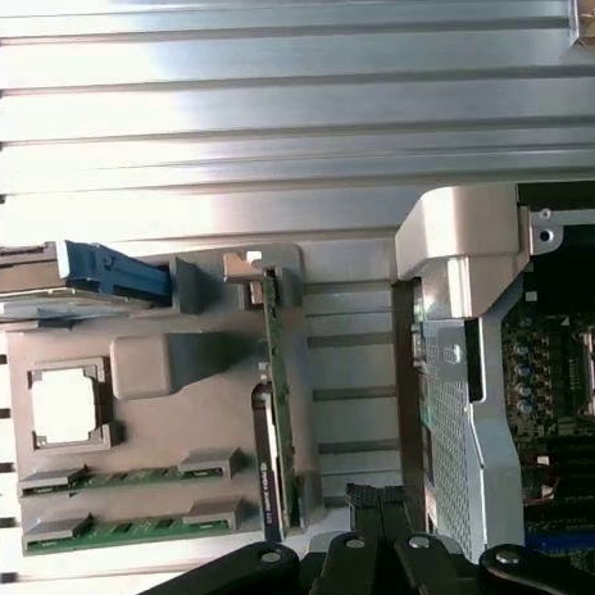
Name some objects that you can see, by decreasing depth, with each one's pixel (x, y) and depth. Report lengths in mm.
1. green expansion card: [87, 535]; 344 mm
2. green RAM stick: [57, 532]; 339 mm
3. green expansion card: [273, 327]; 306 mm

